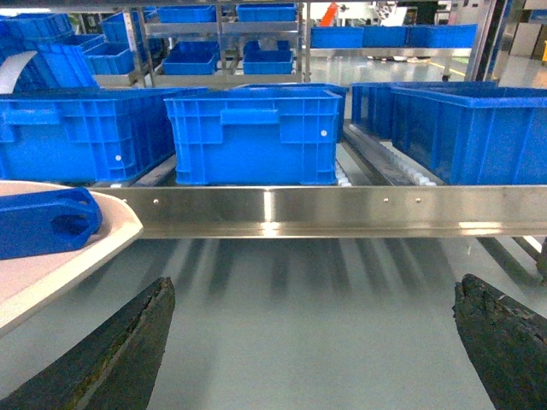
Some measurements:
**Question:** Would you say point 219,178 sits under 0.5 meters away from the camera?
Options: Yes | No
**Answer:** No

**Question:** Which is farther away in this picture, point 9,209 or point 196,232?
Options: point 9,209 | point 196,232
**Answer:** point 196,232

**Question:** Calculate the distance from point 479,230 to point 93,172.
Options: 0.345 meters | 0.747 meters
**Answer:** 0.747 meters

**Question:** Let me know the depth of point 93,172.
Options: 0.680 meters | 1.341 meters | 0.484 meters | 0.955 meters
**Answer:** 0.680 meters

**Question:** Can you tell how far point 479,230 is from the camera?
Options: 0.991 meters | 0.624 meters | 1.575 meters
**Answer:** 0.624 meters

